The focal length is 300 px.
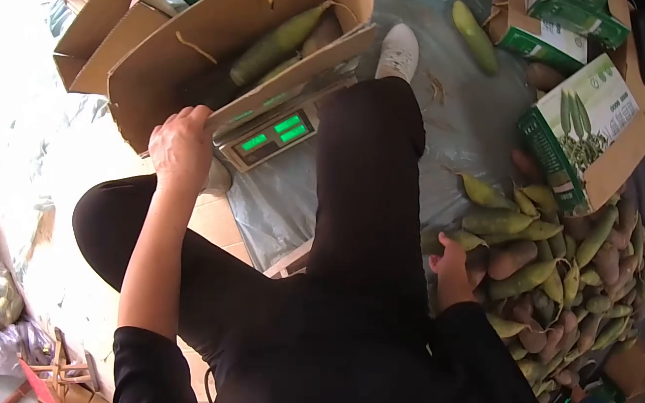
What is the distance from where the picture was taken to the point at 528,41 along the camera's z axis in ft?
1.699

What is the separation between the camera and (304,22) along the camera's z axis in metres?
0.462

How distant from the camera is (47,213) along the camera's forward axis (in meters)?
0.789

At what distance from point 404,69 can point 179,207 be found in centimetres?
51.5

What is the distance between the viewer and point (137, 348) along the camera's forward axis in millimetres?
250

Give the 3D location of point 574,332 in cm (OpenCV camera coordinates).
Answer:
(71.0, 38.8, 56.4)

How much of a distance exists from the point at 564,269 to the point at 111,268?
1.021m

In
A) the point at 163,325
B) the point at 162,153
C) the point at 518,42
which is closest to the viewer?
the point at 163,325

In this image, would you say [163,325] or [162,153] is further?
[162,153]

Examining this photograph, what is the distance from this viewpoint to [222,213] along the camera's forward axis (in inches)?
29.61

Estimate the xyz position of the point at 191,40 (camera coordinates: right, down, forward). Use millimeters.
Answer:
(-196, -240, 376)

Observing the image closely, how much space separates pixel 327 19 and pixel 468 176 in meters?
0.485

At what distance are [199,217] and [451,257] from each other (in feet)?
2.053

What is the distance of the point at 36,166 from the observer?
73.7 centimetres

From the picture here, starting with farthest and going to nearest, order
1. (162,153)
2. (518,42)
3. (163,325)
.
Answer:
(518,42)
(162,153)
(163,325)

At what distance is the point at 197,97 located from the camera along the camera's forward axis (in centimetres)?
50.5

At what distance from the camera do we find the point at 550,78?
587mm

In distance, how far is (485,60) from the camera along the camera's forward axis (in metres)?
0.596

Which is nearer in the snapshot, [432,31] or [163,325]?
[163,325]

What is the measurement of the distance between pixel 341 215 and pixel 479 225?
19.14 inches

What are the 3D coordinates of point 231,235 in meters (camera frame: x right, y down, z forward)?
(-0.238, 0.092, 0.766)

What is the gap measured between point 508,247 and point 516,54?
1.690ft
